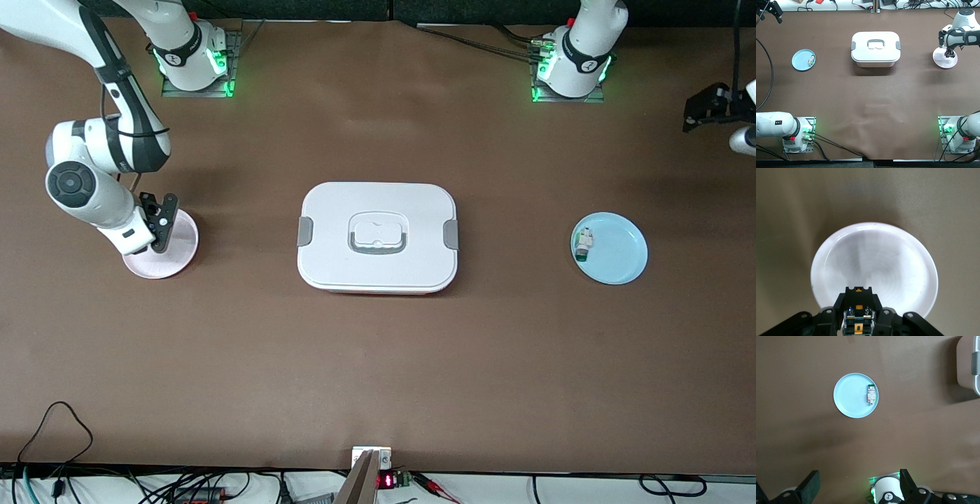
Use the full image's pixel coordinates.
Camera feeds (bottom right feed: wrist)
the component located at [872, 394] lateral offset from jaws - Right by 2.2 centimetres
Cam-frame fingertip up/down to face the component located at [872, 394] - Up
